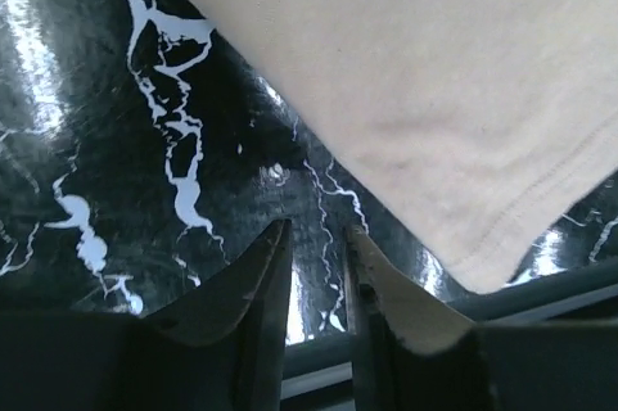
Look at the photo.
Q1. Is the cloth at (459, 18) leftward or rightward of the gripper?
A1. Right

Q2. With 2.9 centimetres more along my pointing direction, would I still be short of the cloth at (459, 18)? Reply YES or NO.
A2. YES

